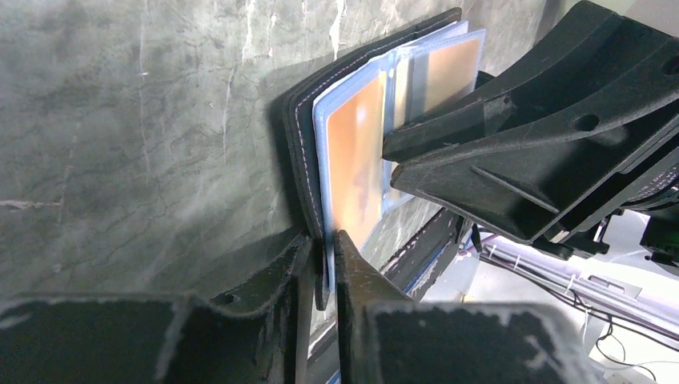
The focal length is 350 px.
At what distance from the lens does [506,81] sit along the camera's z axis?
0.172 m

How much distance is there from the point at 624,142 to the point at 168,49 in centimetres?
17.1

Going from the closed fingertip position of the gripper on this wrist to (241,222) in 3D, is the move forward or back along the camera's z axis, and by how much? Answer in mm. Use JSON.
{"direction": "back", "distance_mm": 30}

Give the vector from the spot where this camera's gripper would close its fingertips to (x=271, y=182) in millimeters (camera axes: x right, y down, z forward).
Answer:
(-18, -22, -24)

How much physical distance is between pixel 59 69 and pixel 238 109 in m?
0.044

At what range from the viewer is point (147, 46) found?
2.99 inches

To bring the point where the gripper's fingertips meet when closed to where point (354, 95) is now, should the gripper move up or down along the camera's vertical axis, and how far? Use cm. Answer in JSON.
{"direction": "up", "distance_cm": 5.5}

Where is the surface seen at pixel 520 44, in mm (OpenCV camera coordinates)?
(206, -170, 388)

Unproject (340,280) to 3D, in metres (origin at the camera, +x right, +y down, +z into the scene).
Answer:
(0.001, 0.023, 0.090)

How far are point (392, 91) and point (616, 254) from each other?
36.9 centimetres

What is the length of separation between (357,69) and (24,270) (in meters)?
0.116

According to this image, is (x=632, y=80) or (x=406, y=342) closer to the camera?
(x=406, y=342)

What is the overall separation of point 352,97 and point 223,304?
0.091 meters

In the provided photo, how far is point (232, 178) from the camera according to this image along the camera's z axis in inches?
4.31

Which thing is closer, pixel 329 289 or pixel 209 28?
pixel 209 28

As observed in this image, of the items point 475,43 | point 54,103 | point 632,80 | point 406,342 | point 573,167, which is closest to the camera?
point 406,342

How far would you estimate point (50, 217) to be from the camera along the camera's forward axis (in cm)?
7.2

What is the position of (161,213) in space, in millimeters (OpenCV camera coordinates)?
(-48, 5, 93)

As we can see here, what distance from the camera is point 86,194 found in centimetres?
7.6

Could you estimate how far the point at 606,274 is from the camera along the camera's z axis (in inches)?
28.42

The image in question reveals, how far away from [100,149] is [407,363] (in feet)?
0.255

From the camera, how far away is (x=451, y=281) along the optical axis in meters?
0.562

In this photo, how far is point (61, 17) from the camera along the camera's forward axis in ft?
0.205

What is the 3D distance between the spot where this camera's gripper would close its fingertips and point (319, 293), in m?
0.034

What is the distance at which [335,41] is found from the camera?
127 mm

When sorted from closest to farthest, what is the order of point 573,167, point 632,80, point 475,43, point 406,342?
point 406,342 < point 632,80 < point 573,167 < point 475,43

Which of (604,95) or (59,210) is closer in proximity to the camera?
(59,210)
